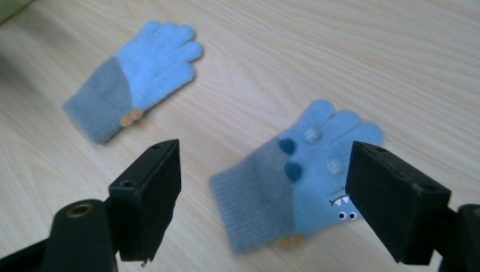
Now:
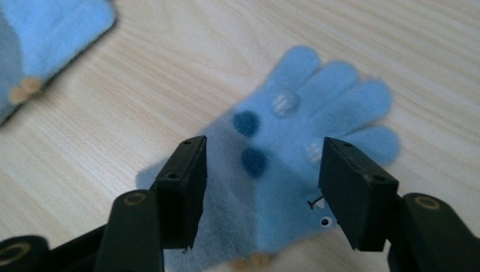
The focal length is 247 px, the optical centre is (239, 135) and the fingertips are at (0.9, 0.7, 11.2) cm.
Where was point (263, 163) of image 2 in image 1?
[299, 173]
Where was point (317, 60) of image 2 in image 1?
[332, 109]
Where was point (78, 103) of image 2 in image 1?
[163, 129]
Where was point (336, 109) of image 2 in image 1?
[347, 140]
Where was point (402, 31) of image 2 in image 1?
[387, 94]
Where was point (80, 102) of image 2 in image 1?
[165, 128]
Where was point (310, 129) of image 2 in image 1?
[330, 152]
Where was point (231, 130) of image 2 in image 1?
[277, 151]
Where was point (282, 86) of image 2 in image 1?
[310, 124]
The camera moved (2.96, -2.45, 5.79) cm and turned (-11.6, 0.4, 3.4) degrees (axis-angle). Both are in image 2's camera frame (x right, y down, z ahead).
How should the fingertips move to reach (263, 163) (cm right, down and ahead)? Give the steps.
Same point in image 1: (299, 173)
Lens distortion: small
Without the rotation = (299, 173) rotated by (11.6, -0.4, -3.4) degrees = (297, 119)
Shift in y = 119 - 163 = -44 px
Pixels from centre = 119 - 135 = -16 px
Depth = (focal length · move down - pixels from centre · move ahead) / shift = (247 · (-2.45) - (-16) · 5.79) / (-44) = (-605.15 - (-92.64)) / (-44) = -512.51 / (-44) = 11.6 cm
Right of the camera = (x - centre x) · depth / focal length = (263 - 239) · 11.6 / 247 = 1.1 cm
Down from the camera = (y - centre y) · depth / focal length = (163 - 135) · 11.6 / 247 = 1.3 cm
Offset = (right, down, depth) - fingertips = (1.1, 1.3, 11.6) - (0.9, 0.7, 11.2) = (0.2, 0.6, 0.4) cm
Between the fingers? yes
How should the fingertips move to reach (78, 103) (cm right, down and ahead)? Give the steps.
Same point in image 1: (163, 129)
Lens distortion: small
Without the rotation = (163, 129) rotated by (11.6, -0.4, -3.4) degrees = (158, 83)
Shift in x = 158 - 78 = 80 px
Pixels from centre = 158 - 239 = -81 px
Depth = (focal length · move right - pixels from centre · move ahead) / shift = (247 · 2.96 - (-81) · 5.79) / 80 = (731.12 - (-468.99)) / 80 = 1200.11 / 80 = 15.0 cm
Right of the camera = (x - centre x) · depth / focal length = (78 - 239) · 15.0 / 247 = -9.8 cm
Down from the camera = (y - centre y) · depth / focal length = (103 - 135) · 15.0 / 247 = -1.9 cm
Offset = (right, down, depth) - fingertips = (-9.8, -1.9, 15.0) - (0.9, 0.7, 11.2) = (-10.7, -2.6, 3.8) cm
Between the fingers? no
